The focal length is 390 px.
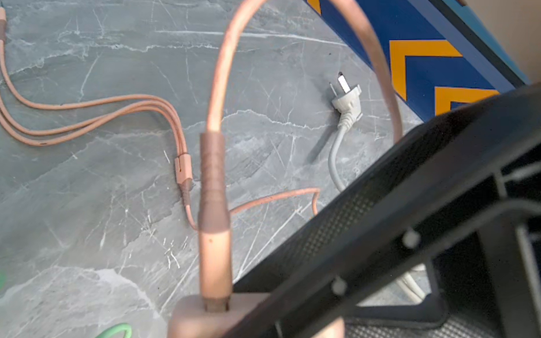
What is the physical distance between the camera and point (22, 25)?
332 mm

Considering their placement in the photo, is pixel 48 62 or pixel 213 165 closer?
pixel 213 165

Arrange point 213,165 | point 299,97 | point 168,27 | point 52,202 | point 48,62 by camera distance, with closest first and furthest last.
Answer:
point 213,165
point 52,202
point 48,62
point 168,27
point 299,97

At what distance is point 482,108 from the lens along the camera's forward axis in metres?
0.095

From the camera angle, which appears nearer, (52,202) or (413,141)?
(413,141)

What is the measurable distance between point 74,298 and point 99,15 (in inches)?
9.59

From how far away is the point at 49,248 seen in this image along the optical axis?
0.261 meters

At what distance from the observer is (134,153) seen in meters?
0.319

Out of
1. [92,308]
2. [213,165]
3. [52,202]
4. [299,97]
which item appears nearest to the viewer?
[213,165]

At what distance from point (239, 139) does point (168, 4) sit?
0.506ft

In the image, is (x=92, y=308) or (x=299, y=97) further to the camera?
(x=299, y=97)

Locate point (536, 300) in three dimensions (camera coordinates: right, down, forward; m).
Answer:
(0.046, 0.022, 0.067)

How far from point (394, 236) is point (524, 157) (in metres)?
0.023

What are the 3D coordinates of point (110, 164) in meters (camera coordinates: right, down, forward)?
(-0.128, -0.003, 0.307)

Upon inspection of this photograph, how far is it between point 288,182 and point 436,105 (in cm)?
28.9

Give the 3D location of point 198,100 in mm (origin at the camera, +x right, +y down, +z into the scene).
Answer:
(-69, -58, 370)

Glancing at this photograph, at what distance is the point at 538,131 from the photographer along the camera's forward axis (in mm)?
60

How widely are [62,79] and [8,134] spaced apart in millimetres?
63

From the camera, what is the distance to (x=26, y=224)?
0.263m

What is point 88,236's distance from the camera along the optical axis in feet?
0.904

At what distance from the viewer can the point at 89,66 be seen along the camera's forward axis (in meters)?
0.340

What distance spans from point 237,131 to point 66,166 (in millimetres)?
151

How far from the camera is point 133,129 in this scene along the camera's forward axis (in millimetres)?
329
